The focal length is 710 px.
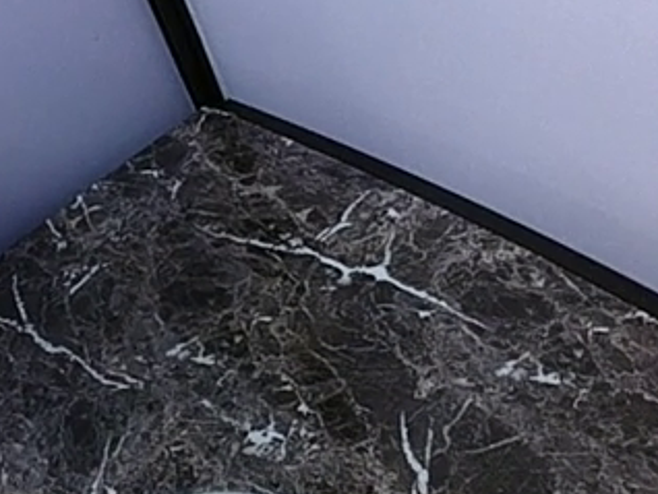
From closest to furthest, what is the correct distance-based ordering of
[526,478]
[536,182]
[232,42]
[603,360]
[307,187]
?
[526,478]
[603,360]
[536,182]
[307,187]
[232,42]

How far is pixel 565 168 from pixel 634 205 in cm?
5.9

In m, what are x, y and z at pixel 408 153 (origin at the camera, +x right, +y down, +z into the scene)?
(0.073, -0.084, 0.643)

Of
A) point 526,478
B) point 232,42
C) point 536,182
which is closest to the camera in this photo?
point 526,478

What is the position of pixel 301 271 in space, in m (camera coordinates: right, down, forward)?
(-0.023, 0.020, 0.568)

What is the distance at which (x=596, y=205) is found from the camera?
19.57 inches

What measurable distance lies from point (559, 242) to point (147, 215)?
0.382 metres

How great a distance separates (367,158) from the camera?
666 millimetres

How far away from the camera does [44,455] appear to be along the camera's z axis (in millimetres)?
483

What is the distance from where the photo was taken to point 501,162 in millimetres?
551

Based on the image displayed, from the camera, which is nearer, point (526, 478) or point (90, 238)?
point (526, 478)

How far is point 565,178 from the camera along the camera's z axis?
507 millimetres

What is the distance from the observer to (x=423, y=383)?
0.466m

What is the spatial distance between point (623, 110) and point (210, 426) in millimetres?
349

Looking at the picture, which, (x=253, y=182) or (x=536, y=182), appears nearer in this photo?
(x=536, y=182)

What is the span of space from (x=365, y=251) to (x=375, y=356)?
0.106 metres

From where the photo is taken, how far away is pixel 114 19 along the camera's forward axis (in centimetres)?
74.4

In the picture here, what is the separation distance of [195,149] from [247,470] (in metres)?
0.396

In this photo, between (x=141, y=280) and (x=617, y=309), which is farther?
(x=141, y=280)

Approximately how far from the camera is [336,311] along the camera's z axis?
530mm

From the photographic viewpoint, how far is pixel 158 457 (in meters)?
0.466

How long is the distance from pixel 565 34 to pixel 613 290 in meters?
0.182

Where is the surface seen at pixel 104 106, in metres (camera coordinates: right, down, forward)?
(-0.253, -0.164, 0.775)
